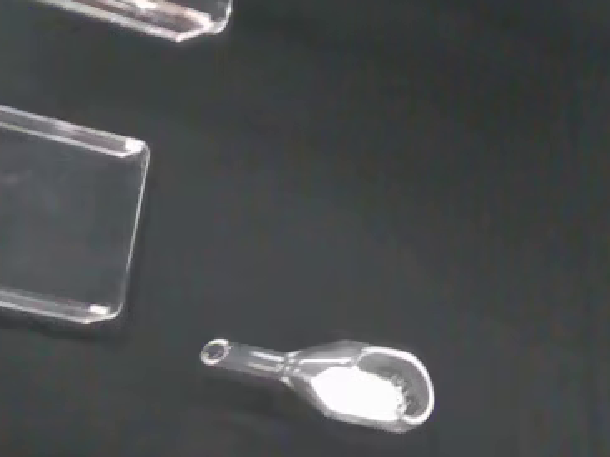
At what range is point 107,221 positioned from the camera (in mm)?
465

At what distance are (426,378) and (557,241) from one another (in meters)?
0.13

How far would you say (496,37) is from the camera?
61.6 cm

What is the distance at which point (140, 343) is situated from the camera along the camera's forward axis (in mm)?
442

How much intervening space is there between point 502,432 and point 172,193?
0.19 m

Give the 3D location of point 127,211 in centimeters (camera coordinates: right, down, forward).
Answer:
(-8.2, -0.8, 47.1)

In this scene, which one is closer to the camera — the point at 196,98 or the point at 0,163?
the point at 0,163

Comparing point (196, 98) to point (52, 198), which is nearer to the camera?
point (52, 198)

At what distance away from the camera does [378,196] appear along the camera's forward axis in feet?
1.72

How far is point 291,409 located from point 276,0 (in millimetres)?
241

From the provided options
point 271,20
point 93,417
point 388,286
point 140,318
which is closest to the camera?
point 93,417

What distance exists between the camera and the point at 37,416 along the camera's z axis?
1.350ft

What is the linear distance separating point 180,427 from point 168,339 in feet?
0.13

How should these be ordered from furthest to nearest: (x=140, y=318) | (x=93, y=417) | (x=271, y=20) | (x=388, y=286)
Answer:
(x=271, y=20), (x=388, y=286), (x=140, y=318), (x=93, y=417)

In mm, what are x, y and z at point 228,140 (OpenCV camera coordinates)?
(-38, -44, 511)

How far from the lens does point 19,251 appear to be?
0.44 meters

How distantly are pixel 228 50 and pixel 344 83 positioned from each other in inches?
2.61

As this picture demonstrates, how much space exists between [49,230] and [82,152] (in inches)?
1.80

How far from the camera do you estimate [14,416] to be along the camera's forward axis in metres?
0.41

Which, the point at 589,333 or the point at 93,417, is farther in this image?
the point at 589,333

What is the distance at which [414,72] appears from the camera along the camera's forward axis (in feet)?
1.90

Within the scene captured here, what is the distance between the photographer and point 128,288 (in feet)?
1.49

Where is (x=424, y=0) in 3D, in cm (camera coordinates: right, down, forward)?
(7.2, -13.8, 61.1)
